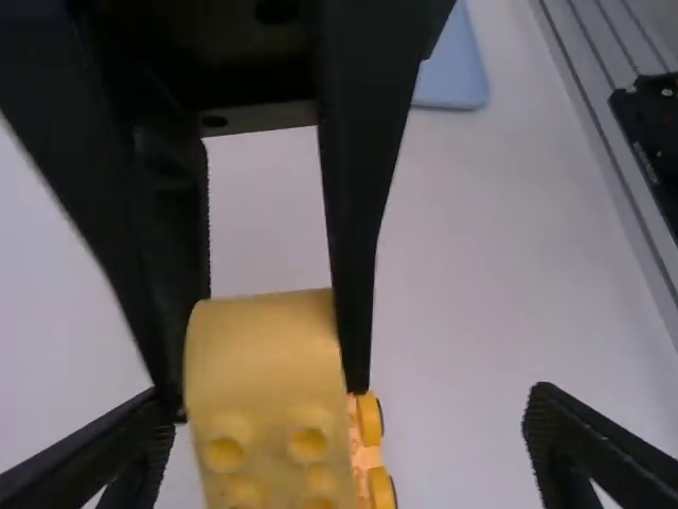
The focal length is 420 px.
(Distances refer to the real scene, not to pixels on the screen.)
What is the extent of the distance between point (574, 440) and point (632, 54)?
58.1 centimetres

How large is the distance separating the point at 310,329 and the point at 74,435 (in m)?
0.044

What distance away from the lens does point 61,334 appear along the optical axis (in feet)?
0.989

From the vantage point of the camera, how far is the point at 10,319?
0.304 meters

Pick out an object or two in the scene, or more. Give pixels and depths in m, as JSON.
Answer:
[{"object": "yellow block", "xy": [265, 372], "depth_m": 0.081}]

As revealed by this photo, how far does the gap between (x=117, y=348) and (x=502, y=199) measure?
0.359 m

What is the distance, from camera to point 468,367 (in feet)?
1.043

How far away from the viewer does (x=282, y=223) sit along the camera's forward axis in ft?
1.208

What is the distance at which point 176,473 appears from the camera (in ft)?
0.867

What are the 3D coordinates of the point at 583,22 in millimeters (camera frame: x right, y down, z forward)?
(304, -305, 530)

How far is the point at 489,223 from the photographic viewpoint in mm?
389

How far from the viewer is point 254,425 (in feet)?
0.265

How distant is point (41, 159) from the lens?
0.214 ft

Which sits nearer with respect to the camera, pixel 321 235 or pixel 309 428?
pixel 309 428

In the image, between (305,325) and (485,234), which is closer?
(305,325)

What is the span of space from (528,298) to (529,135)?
204 mm

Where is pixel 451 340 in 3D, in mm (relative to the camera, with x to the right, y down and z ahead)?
(82, 65, 327)

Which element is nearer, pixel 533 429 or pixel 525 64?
pixel 533 429
